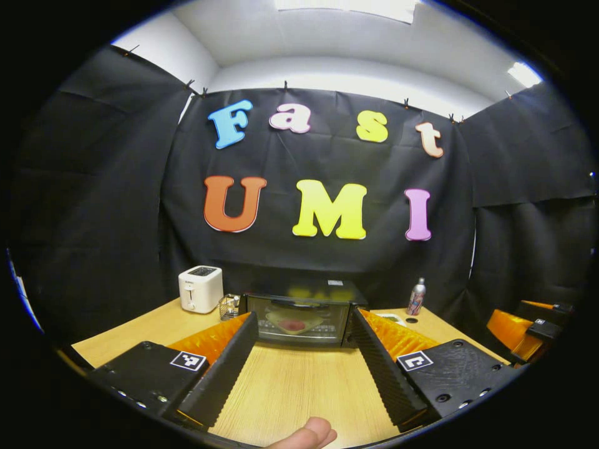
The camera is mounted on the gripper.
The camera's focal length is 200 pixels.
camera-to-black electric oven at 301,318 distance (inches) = 18.4
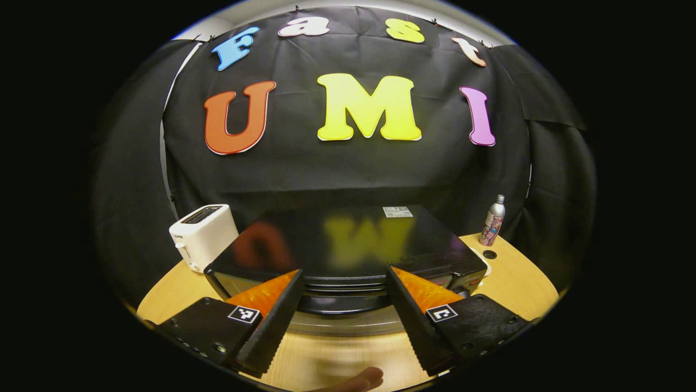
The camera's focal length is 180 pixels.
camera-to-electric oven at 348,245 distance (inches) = 7.8
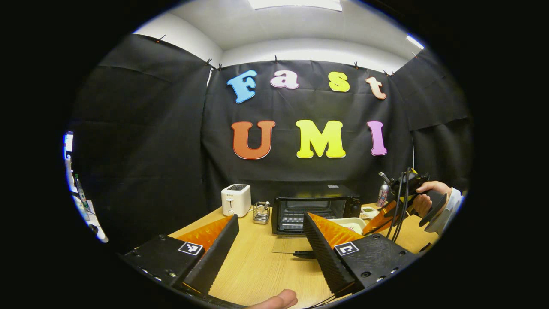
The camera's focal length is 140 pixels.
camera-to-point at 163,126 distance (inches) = 23.4
